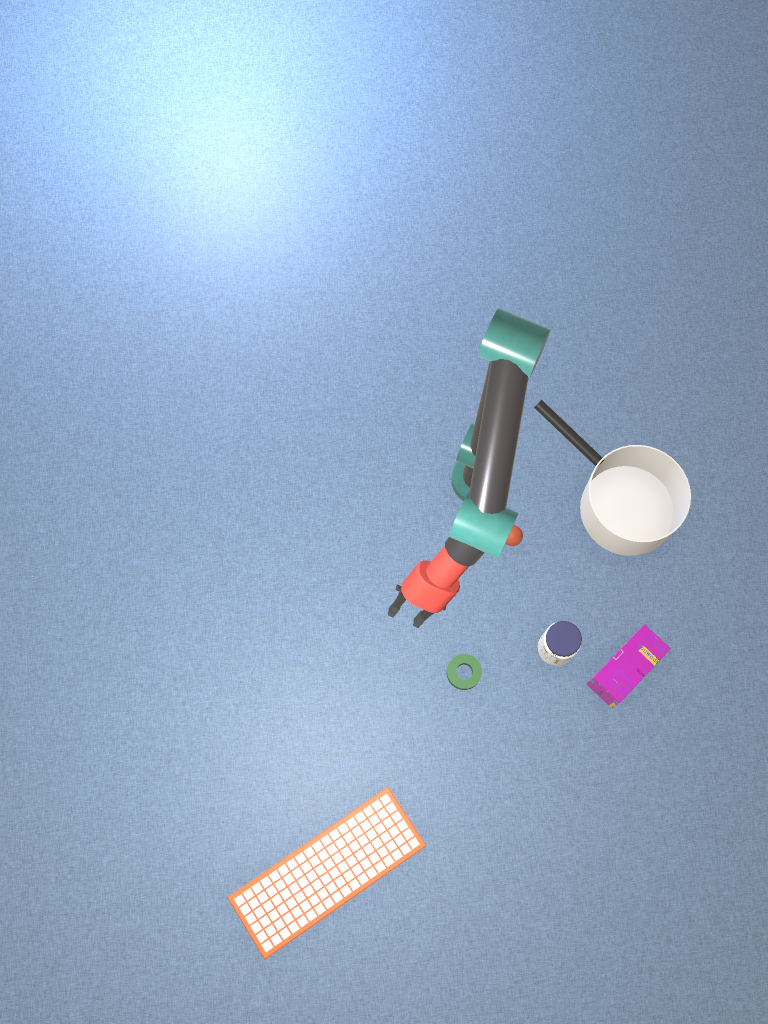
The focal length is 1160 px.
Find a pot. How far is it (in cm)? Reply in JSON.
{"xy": [628, 494], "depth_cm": 239.1}
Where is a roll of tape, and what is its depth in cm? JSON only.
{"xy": [468, 662], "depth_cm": 227.2}
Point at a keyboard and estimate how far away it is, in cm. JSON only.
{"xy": [326, 872], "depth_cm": 216.1}
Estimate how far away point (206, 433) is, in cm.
242.4
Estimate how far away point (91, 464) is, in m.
2.402
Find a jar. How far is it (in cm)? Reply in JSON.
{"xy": [559, 643], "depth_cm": 219.3}
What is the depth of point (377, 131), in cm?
263.9
